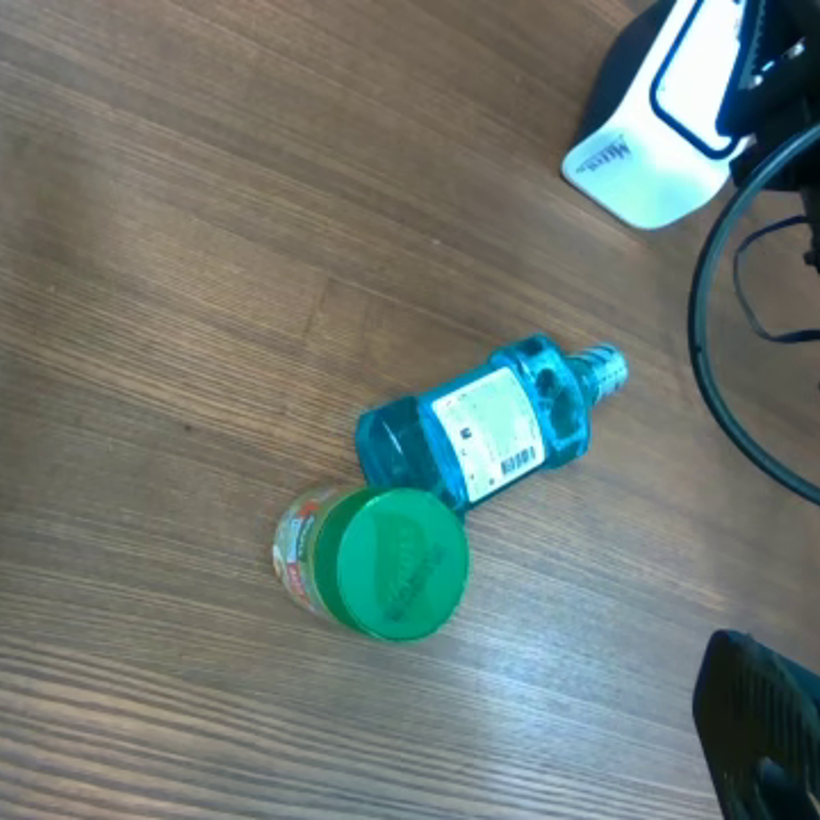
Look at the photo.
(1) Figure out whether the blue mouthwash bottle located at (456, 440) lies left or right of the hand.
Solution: Right
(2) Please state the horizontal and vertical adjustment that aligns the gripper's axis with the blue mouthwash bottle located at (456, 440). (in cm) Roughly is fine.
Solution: 7cm to the right and 11cm down
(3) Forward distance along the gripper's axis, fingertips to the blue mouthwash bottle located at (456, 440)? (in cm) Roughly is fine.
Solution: 27cm
